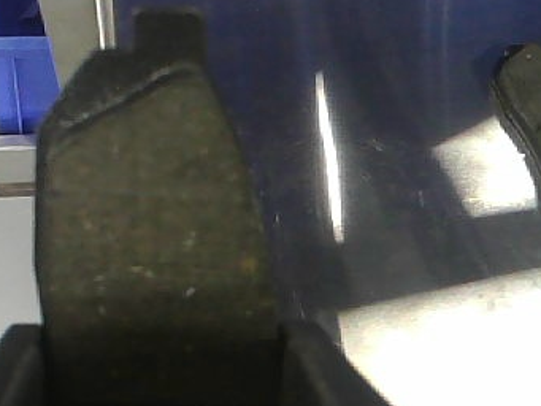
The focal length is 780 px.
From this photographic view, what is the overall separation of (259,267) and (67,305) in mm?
27

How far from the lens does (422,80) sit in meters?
0.397

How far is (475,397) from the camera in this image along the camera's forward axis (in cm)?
31.7

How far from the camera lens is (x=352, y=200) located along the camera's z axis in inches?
14.14

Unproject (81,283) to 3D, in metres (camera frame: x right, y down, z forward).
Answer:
(-0.026, 0.011, 0.106)

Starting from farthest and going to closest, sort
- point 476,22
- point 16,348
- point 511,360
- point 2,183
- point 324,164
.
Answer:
1. point 2,183
2. point 476,22
3. point 324,164
4. point 511,360
5. point 16,348

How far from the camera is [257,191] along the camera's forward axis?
0.355 m

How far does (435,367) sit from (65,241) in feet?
0.789

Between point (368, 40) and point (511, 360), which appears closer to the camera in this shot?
point (511, 360)

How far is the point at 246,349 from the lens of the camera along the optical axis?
11.1 cm

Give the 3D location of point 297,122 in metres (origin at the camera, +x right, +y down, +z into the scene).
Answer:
(0.013, -0.038, 0.380)

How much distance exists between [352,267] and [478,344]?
0.056 metres

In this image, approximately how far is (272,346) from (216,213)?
0.020m

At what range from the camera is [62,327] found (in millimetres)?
107

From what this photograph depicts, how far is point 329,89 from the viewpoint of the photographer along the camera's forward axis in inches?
15.41

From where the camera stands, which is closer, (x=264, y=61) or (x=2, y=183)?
(x=264, y=61)

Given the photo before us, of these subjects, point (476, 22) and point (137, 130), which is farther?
point (476, 22)

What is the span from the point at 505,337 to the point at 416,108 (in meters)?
0.116

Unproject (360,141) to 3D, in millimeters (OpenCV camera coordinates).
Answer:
(41, -29, 376)

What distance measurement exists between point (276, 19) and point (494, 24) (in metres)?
0.109

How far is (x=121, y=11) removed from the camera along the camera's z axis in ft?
1.357

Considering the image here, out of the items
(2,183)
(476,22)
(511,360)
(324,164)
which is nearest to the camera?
(511,360)

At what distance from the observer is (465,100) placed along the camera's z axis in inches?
15.43
